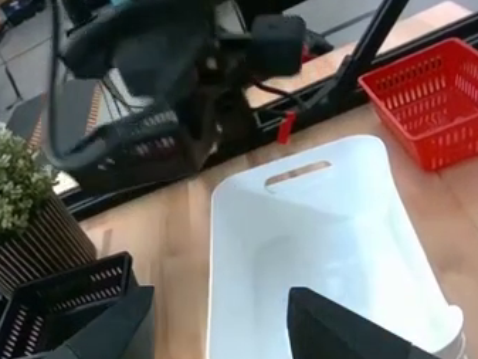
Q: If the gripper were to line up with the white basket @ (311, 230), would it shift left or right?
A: right
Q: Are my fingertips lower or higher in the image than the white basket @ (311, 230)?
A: lower
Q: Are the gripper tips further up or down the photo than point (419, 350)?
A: up
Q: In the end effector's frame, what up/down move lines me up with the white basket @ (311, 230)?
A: down: 9.4 cm
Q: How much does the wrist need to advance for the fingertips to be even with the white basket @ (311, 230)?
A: about 30.3 cm
